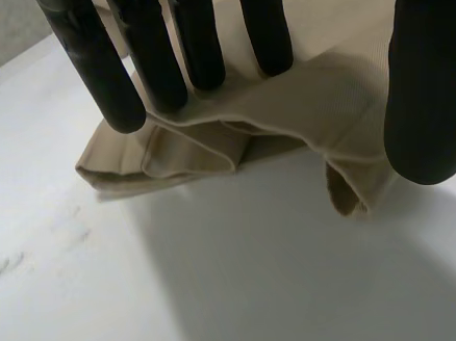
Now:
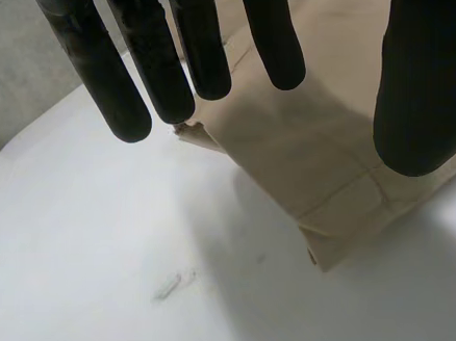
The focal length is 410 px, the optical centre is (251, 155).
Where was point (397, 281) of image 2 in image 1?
[195, 243]
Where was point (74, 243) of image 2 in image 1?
out of view
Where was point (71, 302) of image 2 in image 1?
out of view
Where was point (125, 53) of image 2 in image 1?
[19, 55]
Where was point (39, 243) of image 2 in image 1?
out of view
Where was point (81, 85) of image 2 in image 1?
out of view
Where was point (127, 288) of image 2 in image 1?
out of view
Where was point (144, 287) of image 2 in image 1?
out of view
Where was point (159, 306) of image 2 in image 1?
out of view
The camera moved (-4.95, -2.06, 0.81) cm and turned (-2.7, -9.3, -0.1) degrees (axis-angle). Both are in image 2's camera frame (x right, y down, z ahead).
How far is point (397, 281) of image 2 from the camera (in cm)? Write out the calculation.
Same point in image 1: (195, 243)
Lens distortion: small
Without the rotation = (195, 243) rotated by (2.7, 9.3, 0.1) degrees = (262, 222)
Parallax in x = 262 - 397 = -135 px
Pixels from centre = 262 - 251 = 11 px
Depth = (focal length · move right - pixels from centre · move ahead) / parallax = (410 · (-4.95) - 11 · 0.81) / (-135) = (-2029.5 - 8.91) / (-135) = -2038.41 / (-135) = 15.1 cm
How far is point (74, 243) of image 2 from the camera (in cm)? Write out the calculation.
Same point in image 1: out of view, so can't triangulate
Depth by eye ≈ 29.5 cm
